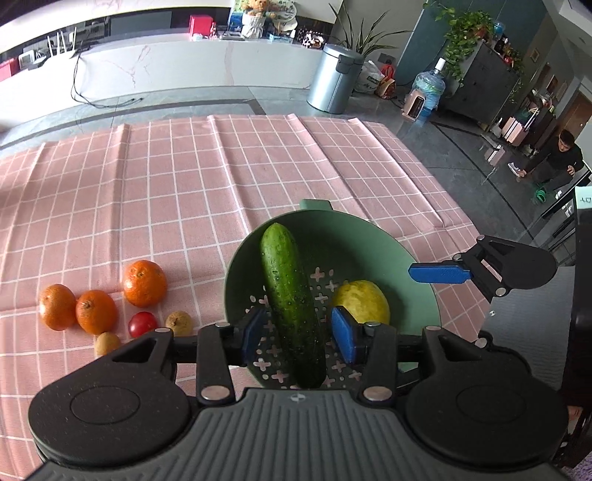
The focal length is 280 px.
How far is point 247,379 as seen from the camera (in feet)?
0.748

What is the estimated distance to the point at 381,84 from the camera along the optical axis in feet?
6.156

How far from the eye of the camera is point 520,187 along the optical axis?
197.6 centimetres

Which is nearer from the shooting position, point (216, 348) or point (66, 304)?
point (216, 348)

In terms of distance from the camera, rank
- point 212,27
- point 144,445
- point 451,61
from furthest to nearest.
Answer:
point 451,61 → point 212,27 → point 144,445

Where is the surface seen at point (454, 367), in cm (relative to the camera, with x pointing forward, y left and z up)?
(6.4, -4.5, -3.4)

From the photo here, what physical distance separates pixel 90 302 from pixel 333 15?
2102 millimetres

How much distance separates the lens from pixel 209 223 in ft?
1.053

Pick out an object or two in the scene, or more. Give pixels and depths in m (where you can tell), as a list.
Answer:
- green colander (374, 241): 0.277 m
- water jug (427, 90)
- cucumber (291, 307): 0.218 m
- yellow-green round fruit (363, 302): 0.242 m
- steel bin (335, 83): 1.337 m
- cherry tomato (142, 324): 0.211 m

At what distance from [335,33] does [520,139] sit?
3140mm

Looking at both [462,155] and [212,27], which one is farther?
[462,155]

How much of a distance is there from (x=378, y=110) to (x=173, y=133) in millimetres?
1781

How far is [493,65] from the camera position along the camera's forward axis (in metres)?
1.770

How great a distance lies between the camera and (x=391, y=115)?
1.786 m

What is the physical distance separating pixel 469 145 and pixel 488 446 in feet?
8.992

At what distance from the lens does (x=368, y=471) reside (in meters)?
0.036

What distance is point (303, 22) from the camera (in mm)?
1405

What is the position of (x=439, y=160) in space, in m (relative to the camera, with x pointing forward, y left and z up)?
(1.575, -0.930, 0.571)
